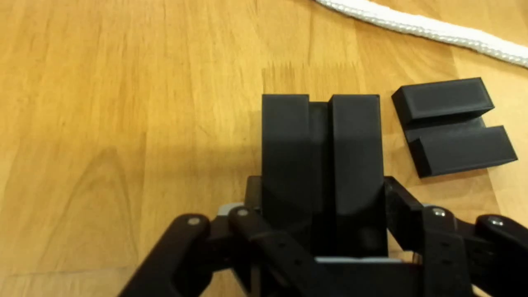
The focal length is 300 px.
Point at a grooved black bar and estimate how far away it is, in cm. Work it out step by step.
Position in the image: (352, 108)
Opposite edges: (334, 176), (383, 174)
Apparent span = sqrt((383 - 334)^2 + (176 - 174)^2) = 49 px
True span: about 2.4 cm
Distance = focal length * true span / apparent span = 300 * 2.4 / 49 = 14.7 cm
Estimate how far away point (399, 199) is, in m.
0.14
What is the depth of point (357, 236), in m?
0.14
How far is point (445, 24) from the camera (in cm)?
23.9
